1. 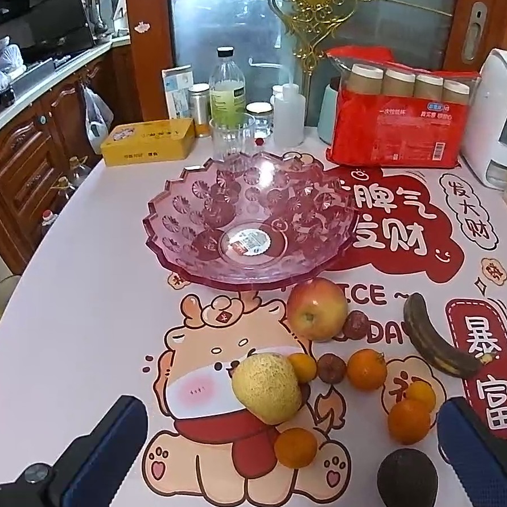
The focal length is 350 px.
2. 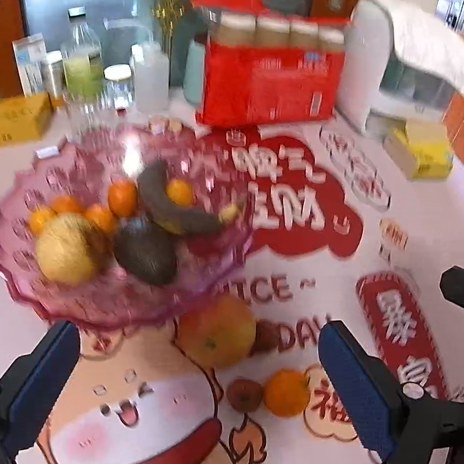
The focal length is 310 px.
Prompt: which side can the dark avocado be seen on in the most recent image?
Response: left

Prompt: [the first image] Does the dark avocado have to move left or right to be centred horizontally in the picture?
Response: left

